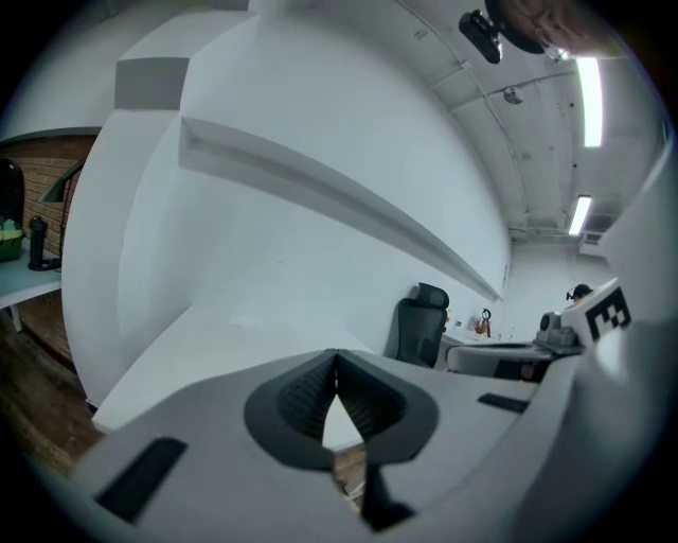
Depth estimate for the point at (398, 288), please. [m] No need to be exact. 1.06 meters
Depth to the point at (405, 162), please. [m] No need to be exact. 0.78 meters
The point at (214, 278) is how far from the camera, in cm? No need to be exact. 57 centimeters
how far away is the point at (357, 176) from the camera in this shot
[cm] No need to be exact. 65 centimeters
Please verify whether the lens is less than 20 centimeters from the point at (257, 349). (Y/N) N
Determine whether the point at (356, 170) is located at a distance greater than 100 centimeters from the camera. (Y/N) N
